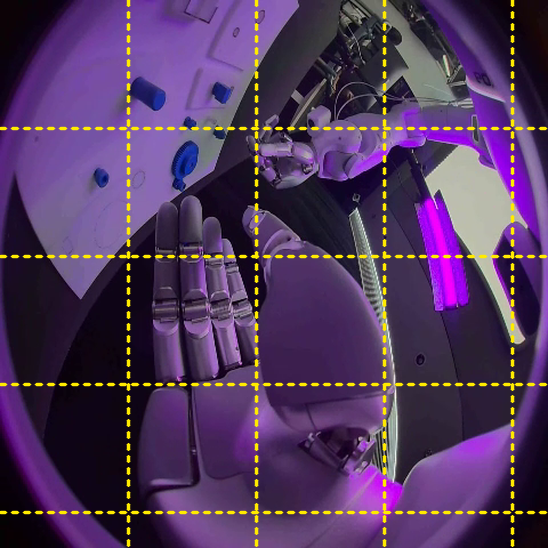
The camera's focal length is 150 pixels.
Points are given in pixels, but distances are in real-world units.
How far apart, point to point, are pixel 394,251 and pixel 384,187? around 1.29 m
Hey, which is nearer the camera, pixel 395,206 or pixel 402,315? pixel 402,315
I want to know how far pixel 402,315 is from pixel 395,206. around 1.42 m
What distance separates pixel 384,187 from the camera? around 2.18 m
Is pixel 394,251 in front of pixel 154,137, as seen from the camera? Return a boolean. false
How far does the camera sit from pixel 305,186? around 1.74 m
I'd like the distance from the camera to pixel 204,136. around 0.24 m
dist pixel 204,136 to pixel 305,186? around 1.72 m
